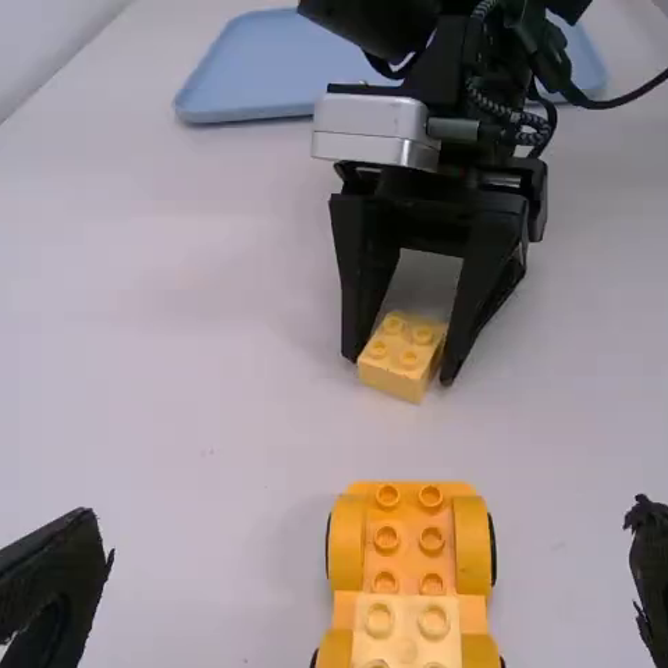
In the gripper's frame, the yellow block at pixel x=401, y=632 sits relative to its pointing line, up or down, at 7.6 cm down.
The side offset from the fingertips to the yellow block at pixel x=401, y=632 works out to 1.0 cm to the right.
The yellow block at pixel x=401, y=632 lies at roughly 16.0 cm from the camera.
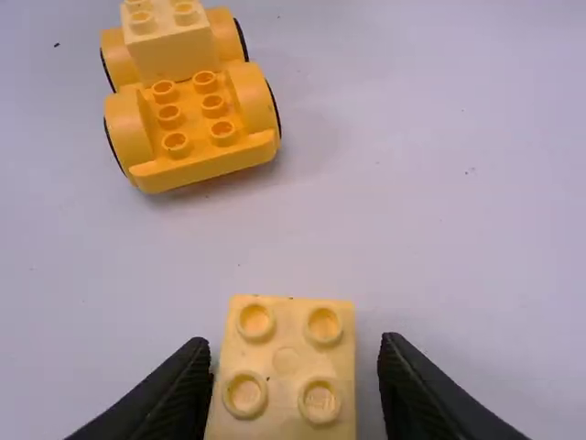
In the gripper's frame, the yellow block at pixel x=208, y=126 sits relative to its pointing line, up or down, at 4.8 cm up.
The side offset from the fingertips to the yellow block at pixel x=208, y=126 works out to 3.2 cm to the left.
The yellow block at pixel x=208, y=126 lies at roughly 12.8 cm from the camera.
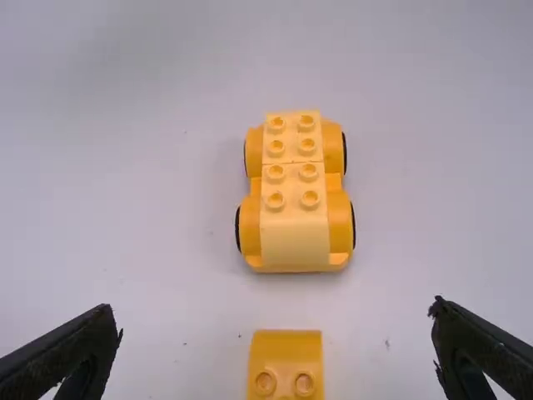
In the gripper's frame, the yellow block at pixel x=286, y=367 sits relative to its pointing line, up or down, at 4.7 cm down.
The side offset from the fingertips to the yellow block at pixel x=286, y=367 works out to 0.5 cm to the right.
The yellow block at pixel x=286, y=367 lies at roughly 13.3 cm from the camera.
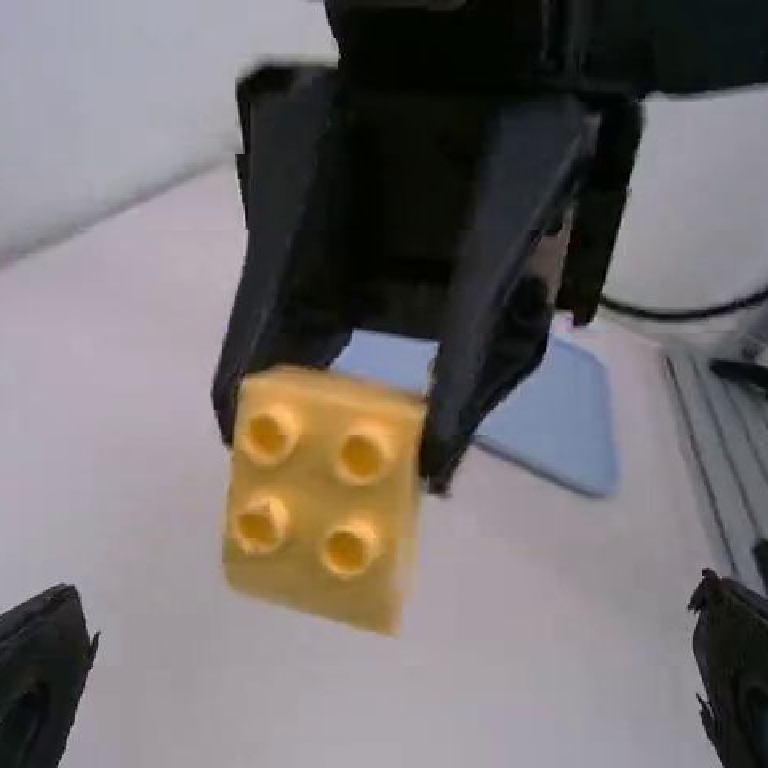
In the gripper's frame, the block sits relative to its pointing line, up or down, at 1.5 cm up.
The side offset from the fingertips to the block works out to 1.1 cm to the left.
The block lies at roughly 10.2 cm from the camera.
